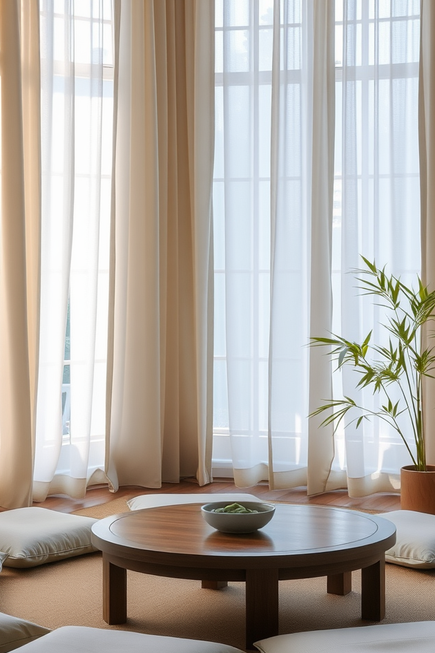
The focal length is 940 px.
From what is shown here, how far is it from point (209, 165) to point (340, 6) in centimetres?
109

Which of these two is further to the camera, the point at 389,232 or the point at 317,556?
the point at 389,232

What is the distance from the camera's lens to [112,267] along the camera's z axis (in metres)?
4.88

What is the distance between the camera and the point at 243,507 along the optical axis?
303cm

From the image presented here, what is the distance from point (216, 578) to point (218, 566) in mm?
64

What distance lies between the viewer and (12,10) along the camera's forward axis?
14.4ft

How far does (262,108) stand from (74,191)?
1113 mm

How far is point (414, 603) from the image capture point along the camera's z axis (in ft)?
10.4

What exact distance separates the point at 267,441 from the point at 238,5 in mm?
2358

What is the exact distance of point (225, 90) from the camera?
502cm

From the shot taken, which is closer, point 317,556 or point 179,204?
point 317,556

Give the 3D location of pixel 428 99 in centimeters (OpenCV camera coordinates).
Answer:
(106, -114, 465)

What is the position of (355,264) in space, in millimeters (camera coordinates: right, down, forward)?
(718, -323, 4858)

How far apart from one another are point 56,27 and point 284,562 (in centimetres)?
312

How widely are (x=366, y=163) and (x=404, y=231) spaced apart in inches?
15.9

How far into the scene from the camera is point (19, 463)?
4550mm

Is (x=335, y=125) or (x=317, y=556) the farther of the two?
(x=335, y=125)

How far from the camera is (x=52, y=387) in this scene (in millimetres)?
4774

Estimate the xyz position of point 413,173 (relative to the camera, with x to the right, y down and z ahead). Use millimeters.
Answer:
(1003, -781, 4762)

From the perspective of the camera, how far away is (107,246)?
16.4 ft

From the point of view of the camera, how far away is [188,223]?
205 inches
